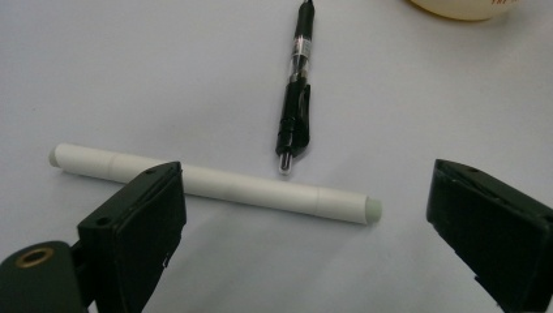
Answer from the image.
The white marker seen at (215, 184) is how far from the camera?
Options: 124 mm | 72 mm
124 mm
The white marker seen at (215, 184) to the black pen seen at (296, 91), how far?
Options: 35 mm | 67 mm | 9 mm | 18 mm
67 mm
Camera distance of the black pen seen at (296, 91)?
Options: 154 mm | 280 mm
154 mm
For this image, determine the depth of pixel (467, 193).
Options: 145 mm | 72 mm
72 mm
